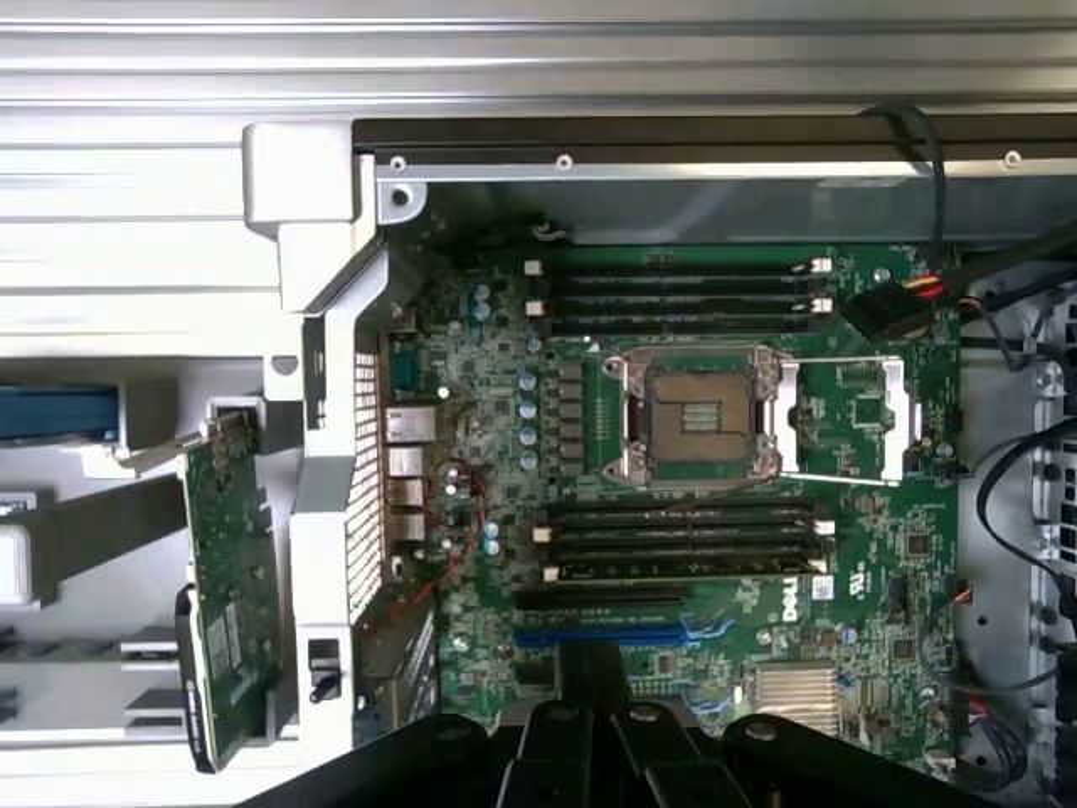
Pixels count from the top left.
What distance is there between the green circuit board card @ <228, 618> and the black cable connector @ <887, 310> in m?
about 0.305 m

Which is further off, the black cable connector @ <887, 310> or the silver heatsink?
the silver heatsink

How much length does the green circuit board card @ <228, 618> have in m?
about 0.155 m

